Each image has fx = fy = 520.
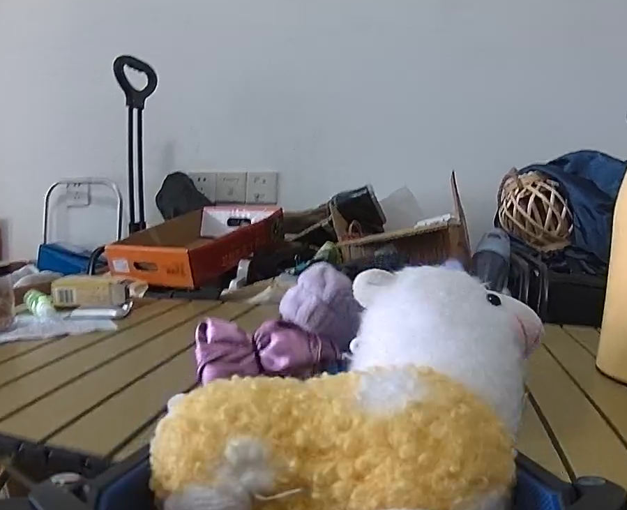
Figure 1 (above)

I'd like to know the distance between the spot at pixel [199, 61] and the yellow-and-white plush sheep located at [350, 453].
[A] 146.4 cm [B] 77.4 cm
[A] 146.4 cm
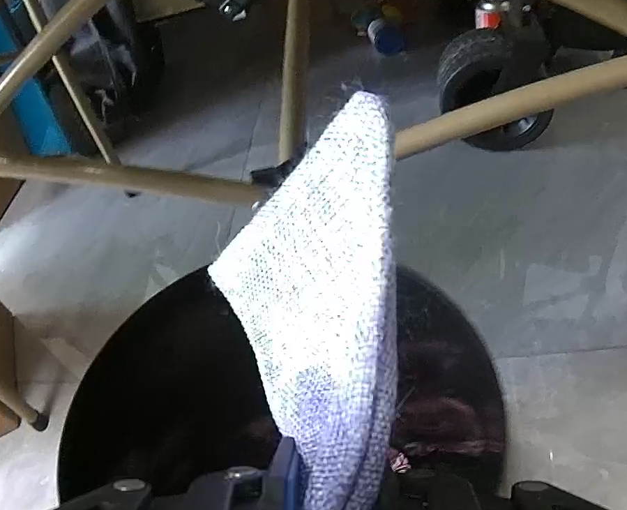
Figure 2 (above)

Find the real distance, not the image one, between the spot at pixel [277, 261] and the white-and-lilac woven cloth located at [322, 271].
2.4 cm
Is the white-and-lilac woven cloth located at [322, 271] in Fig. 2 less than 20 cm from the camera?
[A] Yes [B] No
[A] Yes
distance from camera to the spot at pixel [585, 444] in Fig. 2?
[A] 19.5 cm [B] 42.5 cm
[B] 42.5 cm
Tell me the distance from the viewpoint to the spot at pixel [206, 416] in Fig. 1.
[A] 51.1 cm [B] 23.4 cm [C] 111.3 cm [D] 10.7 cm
[D] 10.7 cm
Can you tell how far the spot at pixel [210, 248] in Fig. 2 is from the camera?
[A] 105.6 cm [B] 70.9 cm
[B] 70.9 cm
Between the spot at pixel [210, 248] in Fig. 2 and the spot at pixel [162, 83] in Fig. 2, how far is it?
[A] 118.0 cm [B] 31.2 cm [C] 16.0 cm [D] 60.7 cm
[D] 60.7 cm
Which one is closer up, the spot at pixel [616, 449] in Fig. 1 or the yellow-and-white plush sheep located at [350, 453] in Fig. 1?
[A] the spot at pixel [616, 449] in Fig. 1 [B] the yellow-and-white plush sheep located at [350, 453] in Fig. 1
[B] the yellow-and-white plush sheep located at [350, 453] in Fig. 1
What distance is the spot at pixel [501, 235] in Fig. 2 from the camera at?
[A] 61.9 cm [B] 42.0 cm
[A] 61.9 cm
